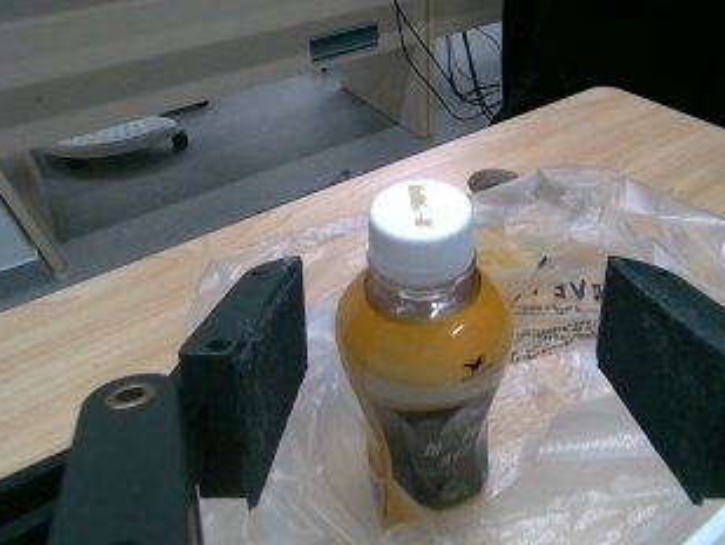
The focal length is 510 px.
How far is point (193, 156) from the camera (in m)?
1.721
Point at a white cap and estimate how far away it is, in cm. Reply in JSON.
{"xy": [421, 226], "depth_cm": 13.5}
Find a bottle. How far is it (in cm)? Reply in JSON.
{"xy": [425, 325], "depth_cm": 14.7}
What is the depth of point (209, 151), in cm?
173.5
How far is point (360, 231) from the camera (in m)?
0.278
